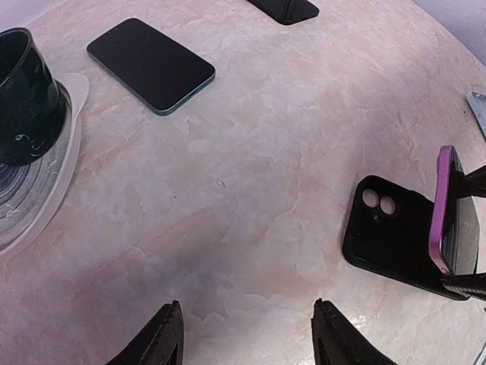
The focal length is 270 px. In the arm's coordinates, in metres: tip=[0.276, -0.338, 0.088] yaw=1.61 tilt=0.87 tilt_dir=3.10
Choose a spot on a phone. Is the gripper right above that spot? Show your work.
Phone: pixel (159, 70)
Spot straight below the gripper: (234, 306)
Gap right in the picture ≈ -0.071 m
Gap up in the picture ≈ 0.198 m
Picture right, in the arm's axes = (cos(yaw), sin(yaw)) = (cos(1.61), sin(1.61)) = (-0.039, 0.999)
Picture up, in the arm's axes = (-sin(yaw), cos(yaw)) = (-0.999, -0.039)
Move = gap right * picture right + gap up * picture up = -0.071 * (-0.039, 0.999) + 0.198 * (-0.999, -0.039) = (-0.195, -0.079) m
Goal = tip + move = (0.276, -0.338) + (-0.195, -0.079) = (0.081, -0.417) m
Length of the move = sqrt((-0.195)^2 + (-0.079)^2) = 0.210 m
Lined up (within 0.02 m)? 0.210 >= 0.02, so no
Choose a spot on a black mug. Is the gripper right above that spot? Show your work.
Black mug: pixel (33, 103)
Spot straight below the gripper: (234, 306)
Gap right in the picture ≈ -0.149 m
Gap up in the picture ≈ 0.121 m
Picture right, in the arm's axes = (cos(yaw), sin(yaw)) = (cos(1.61), sin(1.61)) = (-0.039, 0.999)
Picture up, in the arm's axes = (-sin(yaw), cos(yaw)) = (-0.999, -0.039)
Move = gap right * picture right + gap up * picture up = -0.149 * (-0.039, 0.999) + 0.121 * (-0.999, -0.039) = (-0.115, -0.154) m
Goal = tip + move = (0.276, -0.338) + (-0.115, -0.154) = (0.161, -0.492) m
Length of the move = sqrt((-0.115)^2 + (-0.154)^2) = 0.192 m
Lined up (within 0.02 m)? 0.192 >= 0.02, so no
